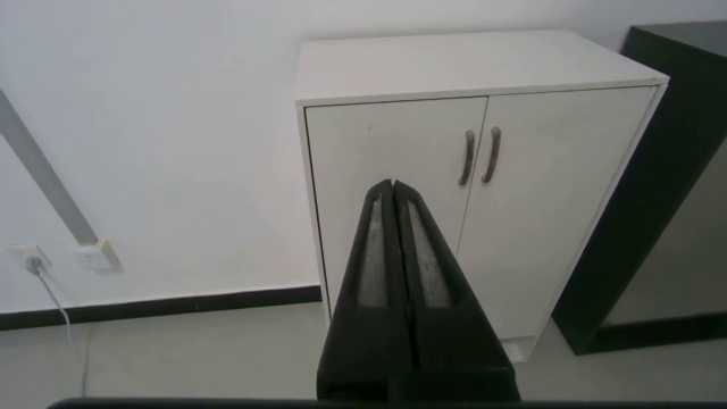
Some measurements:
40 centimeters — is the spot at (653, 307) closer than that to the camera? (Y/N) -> N
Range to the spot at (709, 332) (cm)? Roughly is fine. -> approx. 102 centimeters
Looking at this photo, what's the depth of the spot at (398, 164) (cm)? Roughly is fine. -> approx. 51 centimeters
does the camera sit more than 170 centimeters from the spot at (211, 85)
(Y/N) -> N
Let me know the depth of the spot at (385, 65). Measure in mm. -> approx. 516 millimeters
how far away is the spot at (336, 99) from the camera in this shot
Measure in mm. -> approx. 435 millimeters
